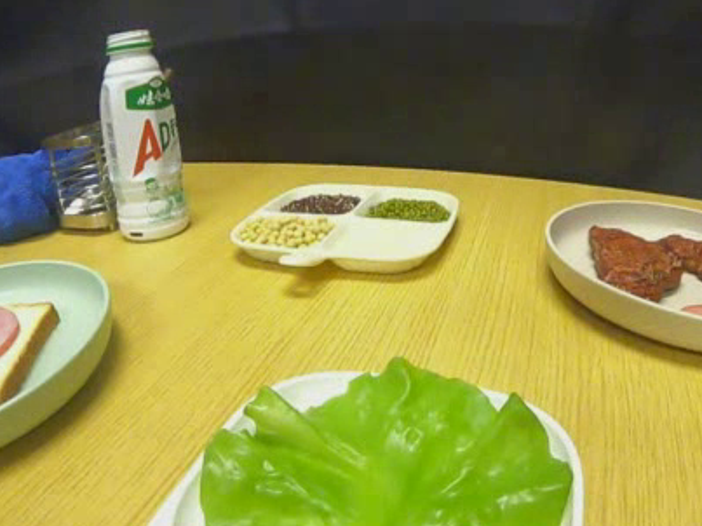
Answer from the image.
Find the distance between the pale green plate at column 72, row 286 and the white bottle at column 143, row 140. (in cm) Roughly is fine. about 17 cm
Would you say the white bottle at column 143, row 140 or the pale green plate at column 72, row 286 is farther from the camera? the white bottle
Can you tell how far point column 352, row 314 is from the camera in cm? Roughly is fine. about 32 cm
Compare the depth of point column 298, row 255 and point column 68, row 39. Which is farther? point column 68, row 39
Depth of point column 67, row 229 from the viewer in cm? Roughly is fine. about 52 cm
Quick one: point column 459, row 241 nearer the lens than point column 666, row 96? yes
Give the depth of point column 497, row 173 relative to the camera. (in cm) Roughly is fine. about 59 cm
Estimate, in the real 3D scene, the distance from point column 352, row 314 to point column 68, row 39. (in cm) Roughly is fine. about 75 cm
